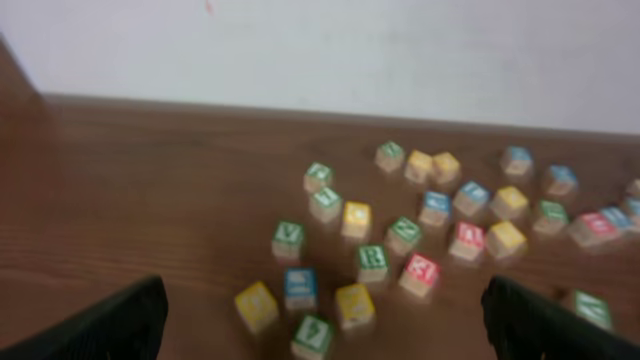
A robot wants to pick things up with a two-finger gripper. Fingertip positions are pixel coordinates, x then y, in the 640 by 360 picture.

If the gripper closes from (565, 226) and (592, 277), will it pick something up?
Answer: No

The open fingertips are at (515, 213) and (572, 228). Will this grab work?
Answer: No

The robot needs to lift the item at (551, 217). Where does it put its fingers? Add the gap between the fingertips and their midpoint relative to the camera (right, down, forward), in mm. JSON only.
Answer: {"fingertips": [[535, 200], [552, 243]], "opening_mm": 73, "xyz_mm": [299, 55, 435]}

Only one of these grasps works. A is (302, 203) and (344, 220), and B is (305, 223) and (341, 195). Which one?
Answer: B

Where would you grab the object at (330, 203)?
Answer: [[323, 228], [343, 202]]

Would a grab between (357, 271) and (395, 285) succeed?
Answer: No

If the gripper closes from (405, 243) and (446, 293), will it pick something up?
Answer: No

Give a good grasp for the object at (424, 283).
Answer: [[395, 266], [438, 292]]

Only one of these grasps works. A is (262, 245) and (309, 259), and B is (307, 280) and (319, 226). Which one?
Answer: A

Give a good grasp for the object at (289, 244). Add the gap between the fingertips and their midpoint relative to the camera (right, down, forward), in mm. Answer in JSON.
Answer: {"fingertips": [[268, 240], [310, 250]], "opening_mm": 52, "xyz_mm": [-40, 77, 384]}

